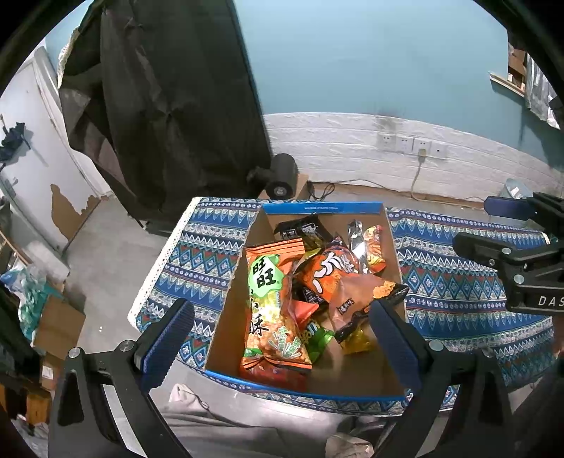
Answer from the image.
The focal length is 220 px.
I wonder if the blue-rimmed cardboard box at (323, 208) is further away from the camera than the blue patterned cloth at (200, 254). no
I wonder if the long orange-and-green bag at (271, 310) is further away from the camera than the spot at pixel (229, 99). no
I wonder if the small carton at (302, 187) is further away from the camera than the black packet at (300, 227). yes
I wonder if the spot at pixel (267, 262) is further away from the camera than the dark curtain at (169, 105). no
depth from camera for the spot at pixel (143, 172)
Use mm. 574 mm
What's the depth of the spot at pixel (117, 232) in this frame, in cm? 127.8 cm
